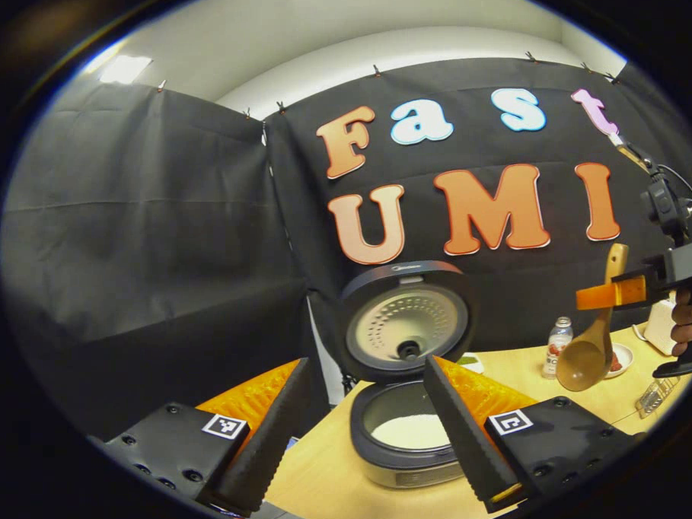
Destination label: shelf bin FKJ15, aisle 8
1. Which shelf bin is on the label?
The label gives shelf bin FKJ15.
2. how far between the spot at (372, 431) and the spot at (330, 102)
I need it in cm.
134.3 centimeters
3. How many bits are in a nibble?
Four
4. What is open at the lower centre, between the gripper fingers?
A rice cooker
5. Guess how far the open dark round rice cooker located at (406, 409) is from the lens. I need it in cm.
37.9 centimeters
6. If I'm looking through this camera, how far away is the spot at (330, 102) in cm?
92.8 centimeters
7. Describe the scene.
A fisheye view shows a light wooden table with an open rice cooker between two black and orange gripper fingers. On the right, another gripper holds a wooden ladle near a small bottle and a plate. Dark fabric behind the table carries big colourful letters.
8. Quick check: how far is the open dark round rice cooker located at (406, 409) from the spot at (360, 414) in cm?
12.6 centimeters
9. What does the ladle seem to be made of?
Wood
